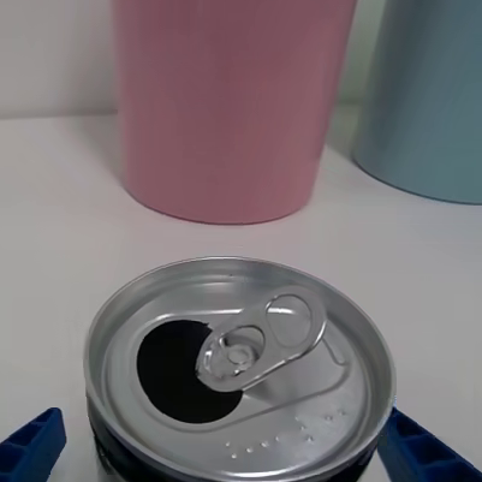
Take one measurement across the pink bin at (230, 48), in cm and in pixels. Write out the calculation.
Physical span ≈ 14.0 cm
Edges: (117, 60), (341, 60)
Span in the image = 341 − 117 = 224 px
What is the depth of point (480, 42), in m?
0.314
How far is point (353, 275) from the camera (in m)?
0.287
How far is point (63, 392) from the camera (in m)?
0.199
